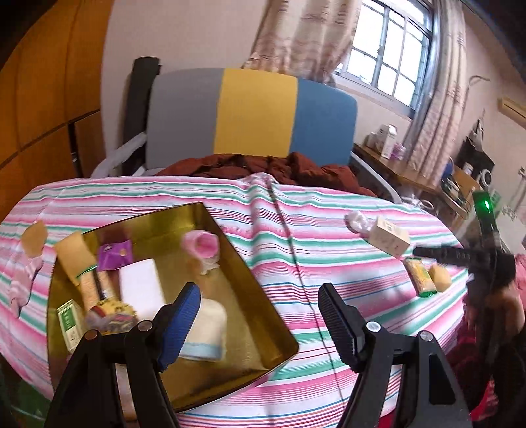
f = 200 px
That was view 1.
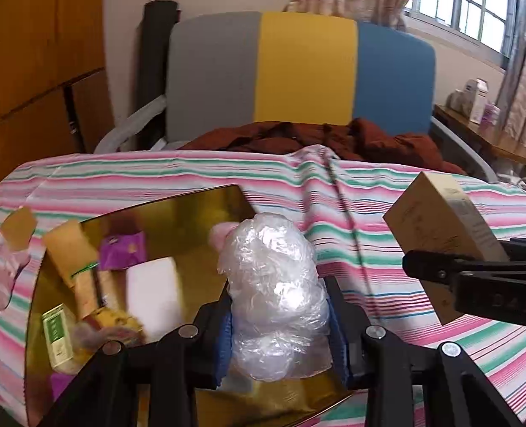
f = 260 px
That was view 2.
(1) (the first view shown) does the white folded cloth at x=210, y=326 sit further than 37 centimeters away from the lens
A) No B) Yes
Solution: A
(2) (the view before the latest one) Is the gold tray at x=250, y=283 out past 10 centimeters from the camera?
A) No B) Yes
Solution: B
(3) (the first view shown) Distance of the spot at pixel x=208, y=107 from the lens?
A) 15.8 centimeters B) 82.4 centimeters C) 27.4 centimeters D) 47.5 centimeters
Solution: B
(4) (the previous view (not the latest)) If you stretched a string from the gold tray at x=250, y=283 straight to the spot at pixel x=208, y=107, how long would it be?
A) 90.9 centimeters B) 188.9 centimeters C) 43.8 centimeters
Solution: A
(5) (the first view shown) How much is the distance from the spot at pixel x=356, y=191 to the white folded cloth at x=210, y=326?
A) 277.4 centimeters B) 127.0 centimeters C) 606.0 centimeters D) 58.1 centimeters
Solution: D
